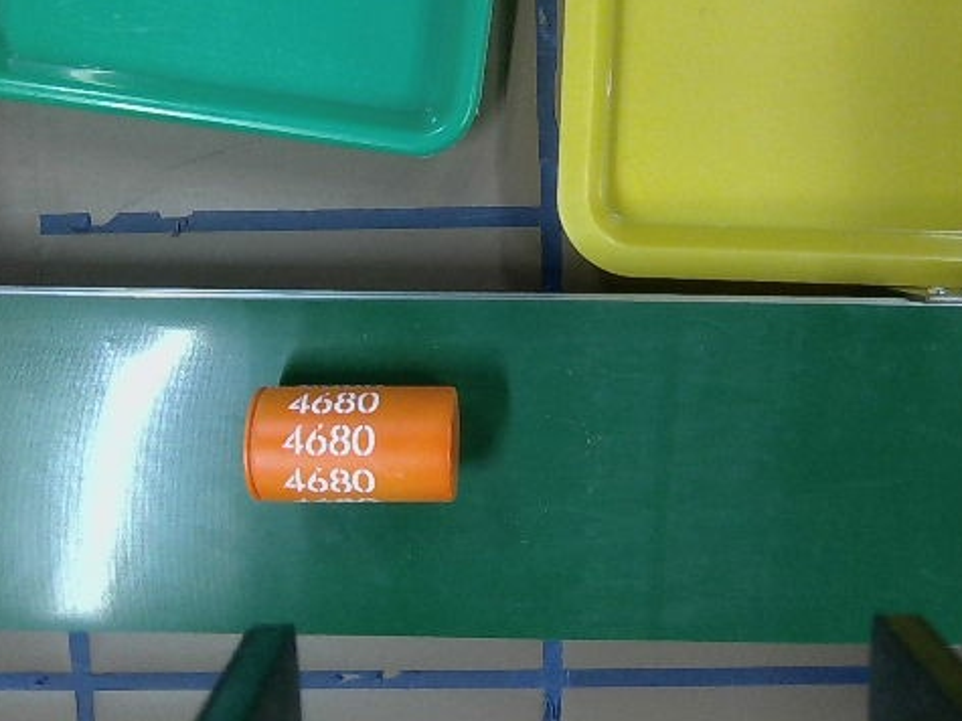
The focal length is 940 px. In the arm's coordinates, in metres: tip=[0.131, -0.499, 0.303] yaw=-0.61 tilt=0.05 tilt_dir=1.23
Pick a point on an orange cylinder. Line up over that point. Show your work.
Orange cylinder: at (316, 442)
Where the gripper would land: (546, 403)
Offset right in the image ~ -0.090 m
Offset up in the image ~ -0.007 m
Image right, in the arm's axes = (cos(yaw), sin(yaw)) = (cos(-0.61), sin(-0.61)) = (0.820, -0.573)
Image up, in the arm's axes = (-sin(yaw), cos(yaw)) = (0.573, 0.820)
Move = offset right * image right + offset up * image up = -0.090 * (0.820, -0.573) + (-0.007) * (0.573, 0.820) = (-0.078, 0.046) m
New position = tip + move = (0.131, -0.499) + (-0.078, 0.046) = (0.053, -0.453) m
Distance to move = sqrt((-0.078)**2 + 0.046**2) = 0.091 m
Already lined up (within 0.02 m)? 0.091 >= 0.02, so no
